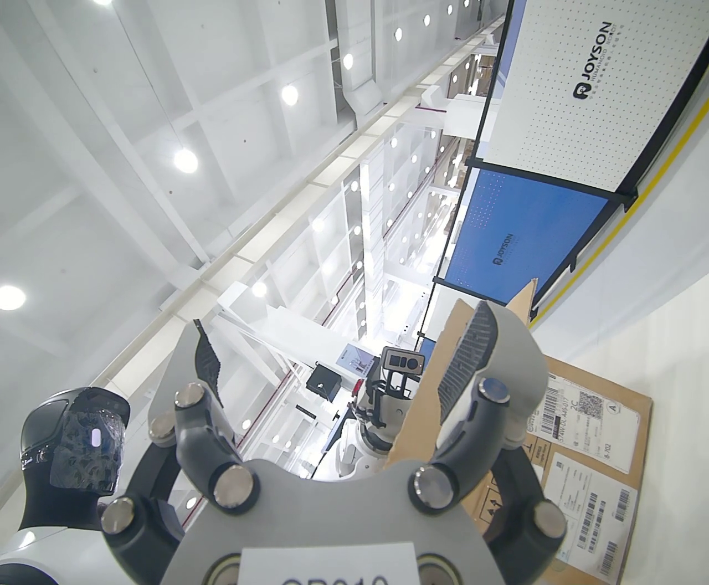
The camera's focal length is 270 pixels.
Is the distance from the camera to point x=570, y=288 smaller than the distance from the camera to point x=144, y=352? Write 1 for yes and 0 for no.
1
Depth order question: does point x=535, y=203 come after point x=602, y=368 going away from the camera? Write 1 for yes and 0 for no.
1
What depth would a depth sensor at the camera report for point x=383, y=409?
It's roughly 0.4 meters from the lens.
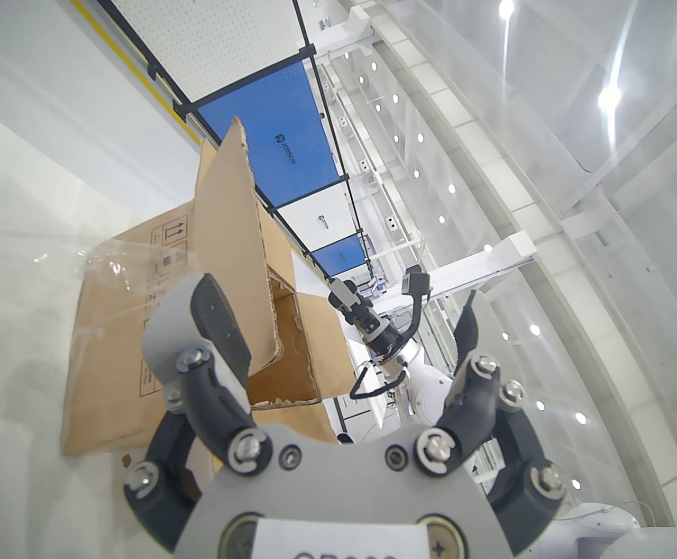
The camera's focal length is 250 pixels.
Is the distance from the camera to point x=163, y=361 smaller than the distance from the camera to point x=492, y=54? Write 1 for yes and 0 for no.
1
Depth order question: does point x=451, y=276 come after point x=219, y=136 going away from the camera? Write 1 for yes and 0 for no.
1
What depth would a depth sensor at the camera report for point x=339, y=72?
It's roughly 10.6 meters from the lens.
